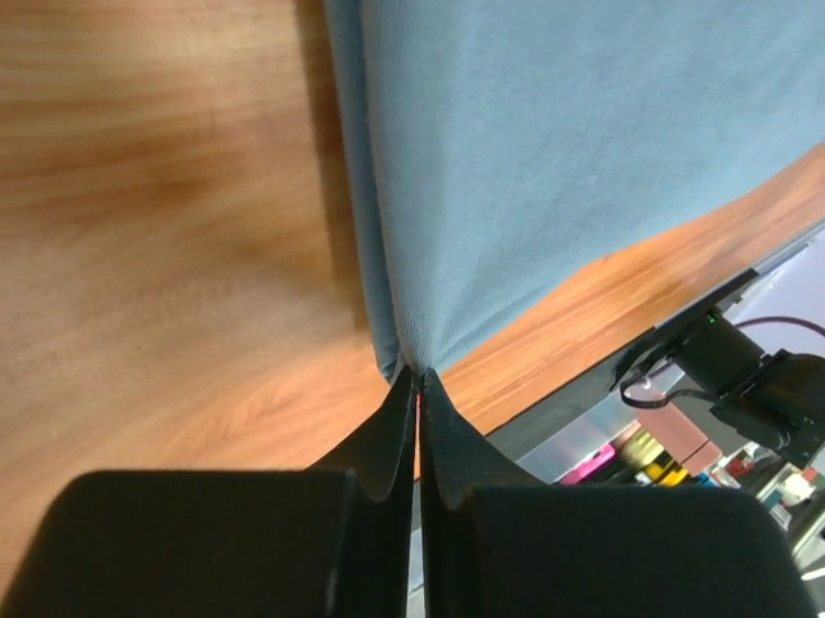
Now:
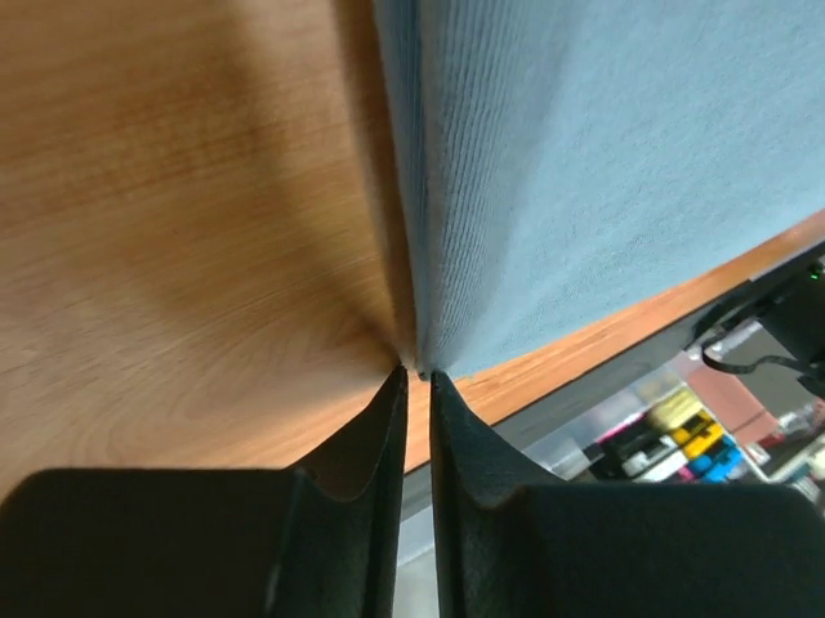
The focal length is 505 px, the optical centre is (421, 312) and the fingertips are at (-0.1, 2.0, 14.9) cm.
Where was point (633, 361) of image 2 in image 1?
[561, 404]
